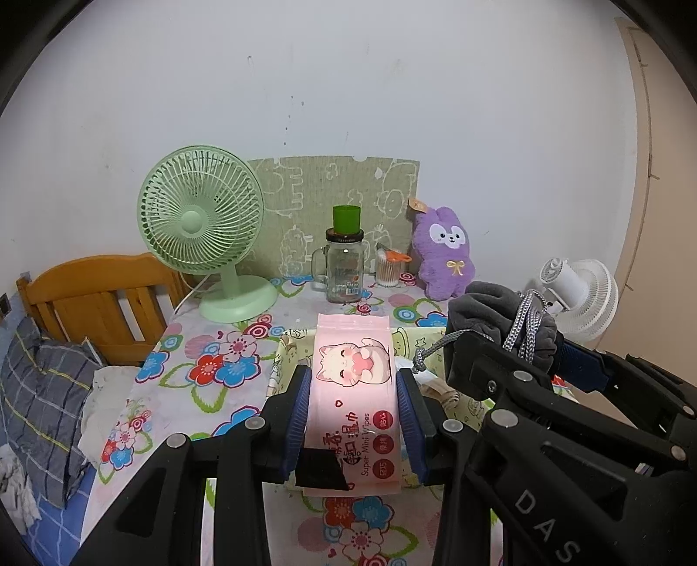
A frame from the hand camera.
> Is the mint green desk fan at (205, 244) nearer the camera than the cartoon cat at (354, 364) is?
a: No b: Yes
a
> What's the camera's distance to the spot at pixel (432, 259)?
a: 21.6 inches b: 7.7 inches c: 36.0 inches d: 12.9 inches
a
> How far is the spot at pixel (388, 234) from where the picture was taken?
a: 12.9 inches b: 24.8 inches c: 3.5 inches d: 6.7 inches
b
